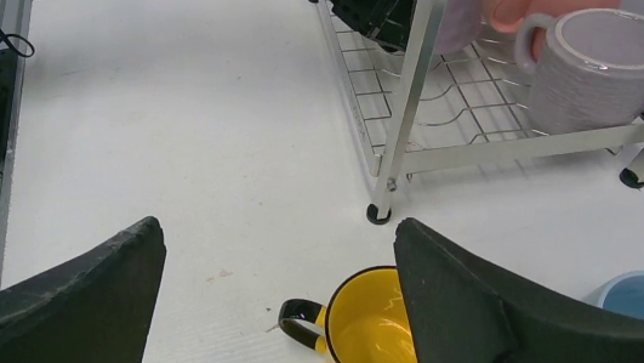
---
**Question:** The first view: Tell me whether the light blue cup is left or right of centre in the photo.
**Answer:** right

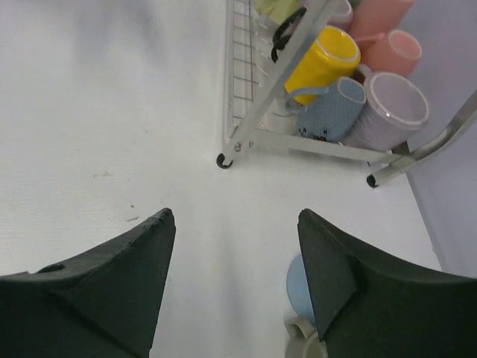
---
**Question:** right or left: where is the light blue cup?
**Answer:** right

